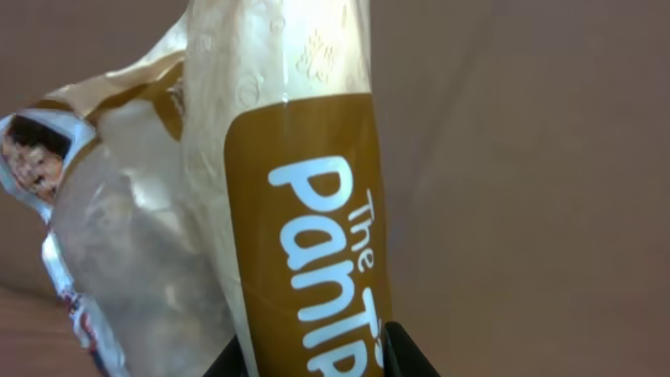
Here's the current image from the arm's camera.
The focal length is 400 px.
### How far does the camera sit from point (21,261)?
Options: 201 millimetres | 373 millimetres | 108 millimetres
373 millimetres

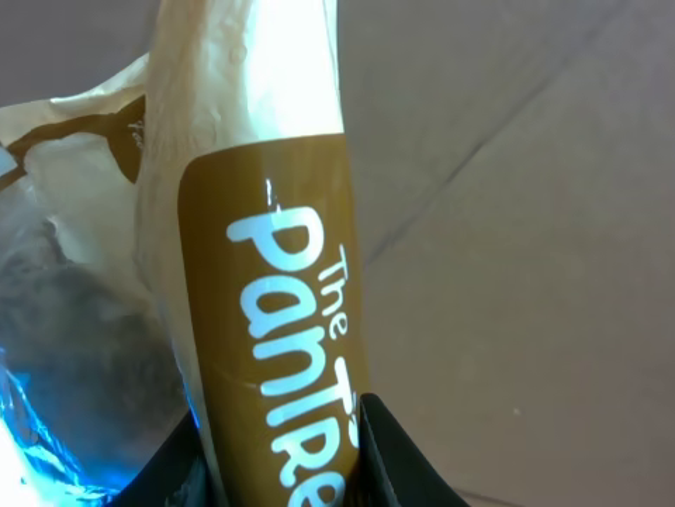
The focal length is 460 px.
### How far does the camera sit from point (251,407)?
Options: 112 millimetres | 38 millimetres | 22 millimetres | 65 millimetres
65 millimetres

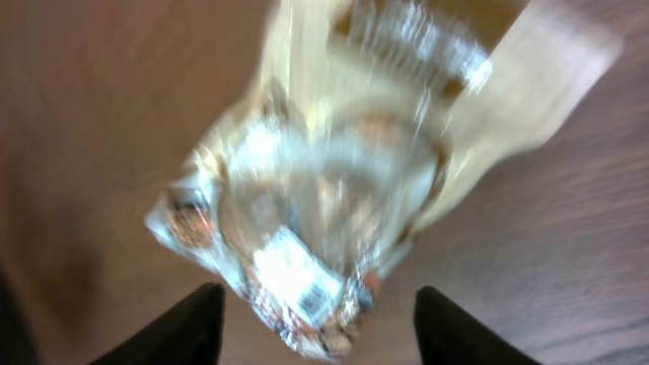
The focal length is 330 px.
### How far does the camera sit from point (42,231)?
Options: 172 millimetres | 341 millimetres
341 millimetres

